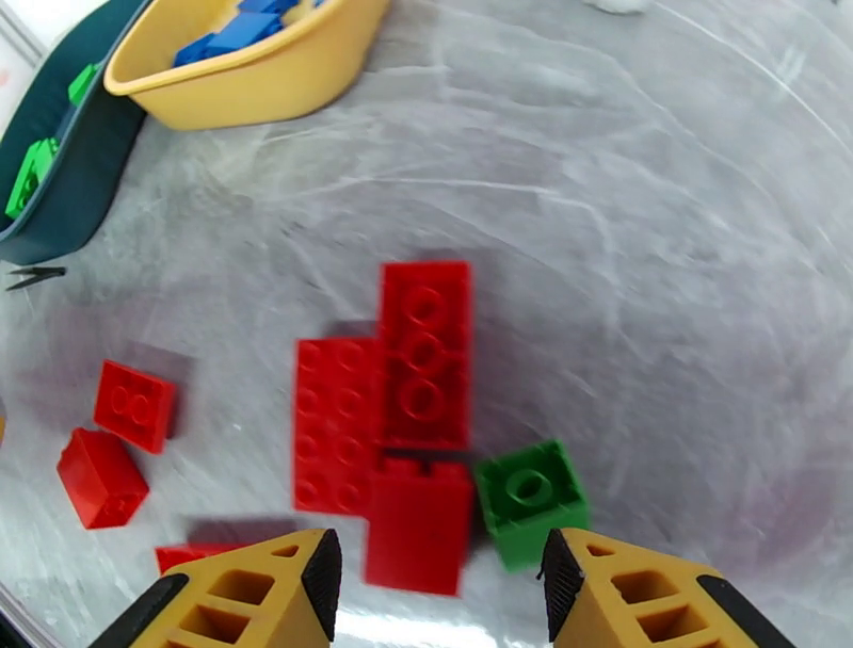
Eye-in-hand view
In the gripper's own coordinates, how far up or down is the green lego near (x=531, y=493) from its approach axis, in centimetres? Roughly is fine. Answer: It's 3 cm down in the gripper's frame.
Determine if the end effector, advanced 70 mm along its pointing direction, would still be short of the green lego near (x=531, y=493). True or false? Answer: False.
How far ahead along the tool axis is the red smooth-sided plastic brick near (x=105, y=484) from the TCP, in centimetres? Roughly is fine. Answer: 4 cm along the approach axis.
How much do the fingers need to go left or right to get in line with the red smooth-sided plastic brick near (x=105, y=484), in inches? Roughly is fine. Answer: Close to 6 in left.
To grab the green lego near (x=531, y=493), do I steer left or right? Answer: The answer is right.
